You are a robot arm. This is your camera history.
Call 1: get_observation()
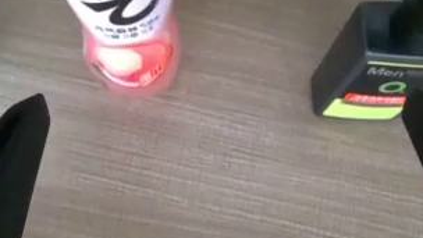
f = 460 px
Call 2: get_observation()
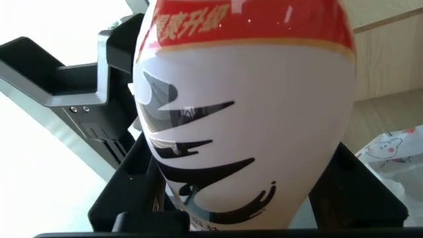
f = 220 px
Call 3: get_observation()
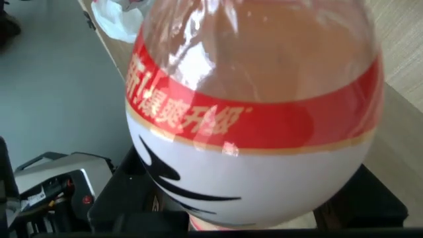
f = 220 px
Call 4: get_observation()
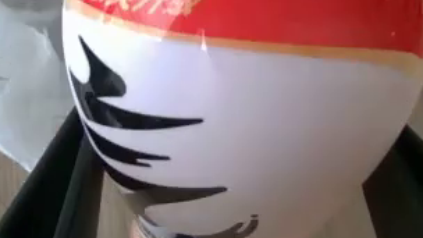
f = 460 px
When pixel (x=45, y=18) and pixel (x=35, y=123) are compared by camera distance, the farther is pixel (x=45, y=18).
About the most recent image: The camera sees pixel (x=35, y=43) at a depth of 37 cm.
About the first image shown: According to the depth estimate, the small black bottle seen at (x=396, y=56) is 26 cm from the camera.
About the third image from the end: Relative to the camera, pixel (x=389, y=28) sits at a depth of 60 cm.
